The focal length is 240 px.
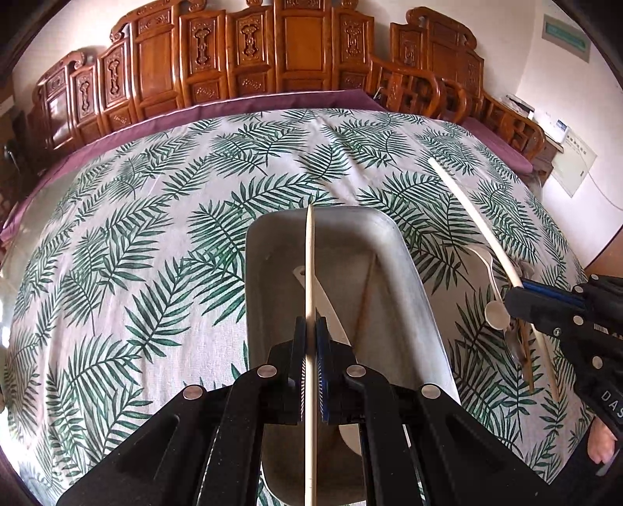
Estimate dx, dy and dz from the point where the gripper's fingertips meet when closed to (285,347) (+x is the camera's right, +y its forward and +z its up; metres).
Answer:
(-0.011, -0.033, 0.000)

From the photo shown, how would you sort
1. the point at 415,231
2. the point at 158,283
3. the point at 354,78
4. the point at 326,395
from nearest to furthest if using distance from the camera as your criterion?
the point at 326,395 → the point at 158,283 → the point at 415,231 → the point at 354,78

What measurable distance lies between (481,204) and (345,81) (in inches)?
39.35

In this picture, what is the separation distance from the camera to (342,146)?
1.170 feet

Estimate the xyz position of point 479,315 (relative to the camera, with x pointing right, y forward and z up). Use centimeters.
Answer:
(17.6, 20.3, -5.3)

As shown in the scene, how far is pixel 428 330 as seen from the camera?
147 millimetres

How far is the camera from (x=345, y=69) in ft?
2.81

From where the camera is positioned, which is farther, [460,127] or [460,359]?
[460,127]

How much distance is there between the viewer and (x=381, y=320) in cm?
19.7

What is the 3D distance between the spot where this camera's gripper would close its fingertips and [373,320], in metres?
0.09

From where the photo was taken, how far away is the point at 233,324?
0.19 m

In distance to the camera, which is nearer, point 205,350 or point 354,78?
point 205,350

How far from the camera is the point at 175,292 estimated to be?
0.662ft

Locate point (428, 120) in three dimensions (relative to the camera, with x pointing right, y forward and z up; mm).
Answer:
(314, 502, 387)

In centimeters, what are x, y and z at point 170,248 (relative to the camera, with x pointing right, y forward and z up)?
(-15.5, 23.0, 1.9)

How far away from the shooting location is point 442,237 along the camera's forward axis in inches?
10.27

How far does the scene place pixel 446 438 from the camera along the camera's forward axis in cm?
4.3

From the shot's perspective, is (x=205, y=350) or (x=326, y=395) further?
(x=205, y=350)

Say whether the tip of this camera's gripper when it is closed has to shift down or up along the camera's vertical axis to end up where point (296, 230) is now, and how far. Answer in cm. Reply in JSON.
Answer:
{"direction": "up", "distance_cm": 6.5}

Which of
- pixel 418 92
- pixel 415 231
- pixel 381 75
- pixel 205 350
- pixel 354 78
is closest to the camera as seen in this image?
pixel 205 350

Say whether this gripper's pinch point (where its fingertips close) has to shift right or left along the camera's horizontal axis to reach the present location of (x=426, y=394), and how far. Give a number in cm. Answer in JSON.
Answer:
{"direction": "right", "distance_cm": 3.7}

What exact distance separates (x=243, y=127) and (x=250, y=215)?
26.1 centimetres

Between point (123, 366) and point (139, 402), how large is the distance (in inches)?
1.49

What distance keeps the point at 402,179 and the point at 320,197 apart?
139mm

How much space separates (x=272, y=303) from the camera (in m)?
0.20

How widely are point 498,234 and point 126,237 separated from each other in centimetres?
51.1

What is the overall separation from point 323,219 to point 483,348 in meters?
0.20
